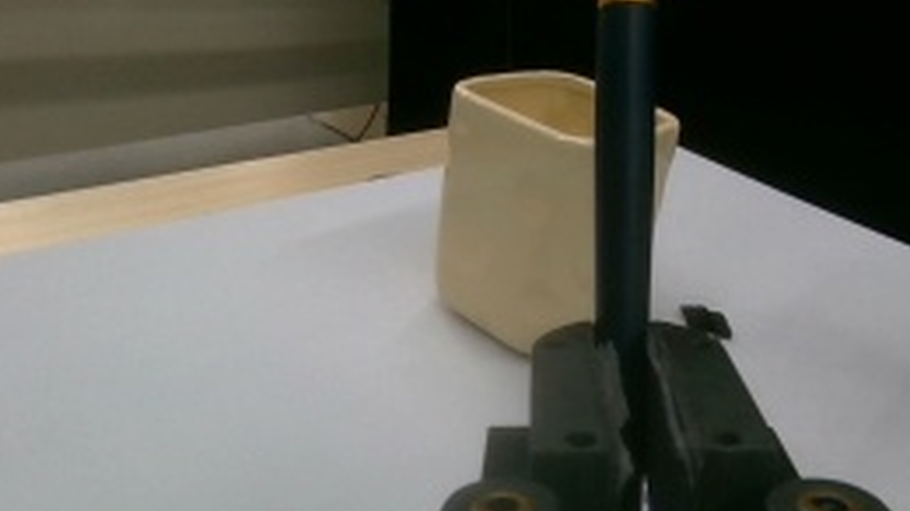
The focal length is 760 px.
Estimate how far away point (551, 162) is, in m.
0.304
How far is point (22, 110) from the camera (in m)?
1.278
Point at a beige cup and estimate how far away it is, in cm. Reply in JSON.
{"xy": [516, 236], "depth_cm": 32.5}
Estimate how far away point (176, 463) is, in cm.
26.8
